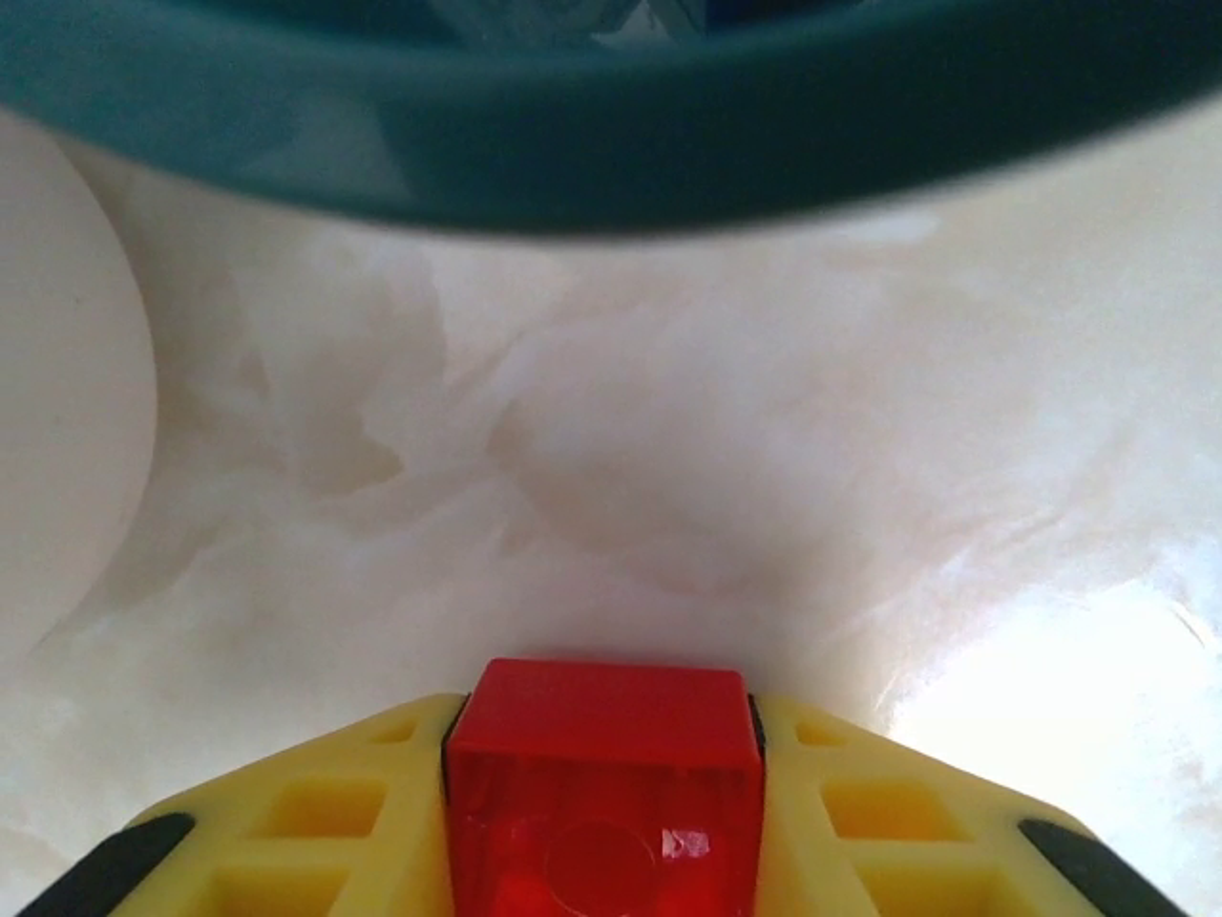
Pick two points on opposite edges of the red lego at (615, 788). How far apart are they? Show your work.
Physical size ≈ 2.9 cm
Endpoints: (445, 788), (762, 788)
Apparent size = 762 - 445 = 317 px
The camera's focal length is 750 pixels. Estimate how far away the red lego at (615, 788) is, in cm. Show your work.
Depth = focal length × physical size / apparent size = 750 × 2.9 / 317 = 6.9 cm
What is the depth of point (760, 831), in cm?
6.1
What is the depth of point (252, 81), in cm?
8.5
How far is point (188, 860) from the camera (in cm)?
5.7
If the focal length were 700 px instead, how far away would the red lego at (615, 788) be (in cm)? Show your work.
Depth = focal length × physical size / apparent size = 700 × 2.9 / 317 = 6.4 cm
